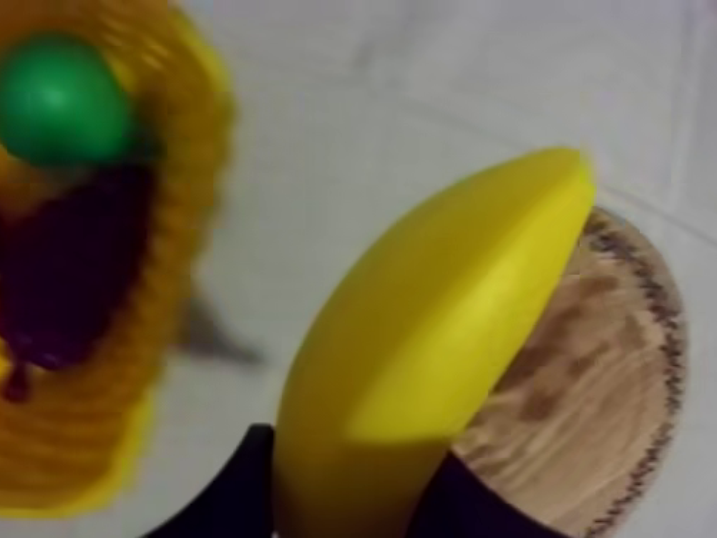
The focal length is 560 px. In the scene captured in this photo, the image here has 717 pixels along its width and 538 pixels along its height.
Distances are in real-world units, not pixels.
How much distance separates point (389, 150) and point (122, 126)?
15.7cm

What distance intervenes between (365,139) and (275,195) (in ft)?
0.208

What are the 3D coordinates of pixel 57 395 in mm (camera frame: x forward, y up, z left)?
(247, -65, 152)

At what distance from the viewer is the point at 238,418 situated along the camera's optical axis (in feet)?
1.064

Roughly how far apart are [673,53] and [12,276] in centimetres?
48.5

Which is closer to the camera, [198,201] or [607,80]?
[198,201]

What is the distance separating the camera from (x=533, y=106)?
0.347 meters

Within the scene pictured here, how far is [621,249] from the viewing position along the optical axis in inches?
14.44

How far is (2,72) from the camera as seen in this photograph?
0.673ft

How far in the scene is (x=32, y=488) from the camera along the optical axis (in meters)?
0.213

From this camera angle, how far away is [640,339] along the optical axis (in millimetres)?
382

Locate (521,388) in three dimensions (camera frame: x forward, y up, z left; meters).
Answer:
(0.360, -0.081, -0.112)

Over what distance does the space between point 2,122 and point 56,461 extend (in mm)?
163

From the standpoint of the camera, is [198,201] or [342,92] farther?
[342,92]

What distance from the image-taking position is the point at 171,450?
1.040 ft

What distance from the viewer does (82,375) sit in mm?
249

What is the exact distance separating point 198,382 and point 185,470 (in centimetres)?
6.0

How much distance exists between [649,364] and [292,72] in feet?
1.099

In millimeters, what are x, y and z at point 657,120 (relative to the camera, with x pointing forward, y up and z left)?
(374, 115, -233)

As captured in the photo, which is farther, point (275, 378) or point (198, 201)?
point (275, 378)

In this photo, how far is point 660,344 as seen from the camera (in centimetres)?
38.7
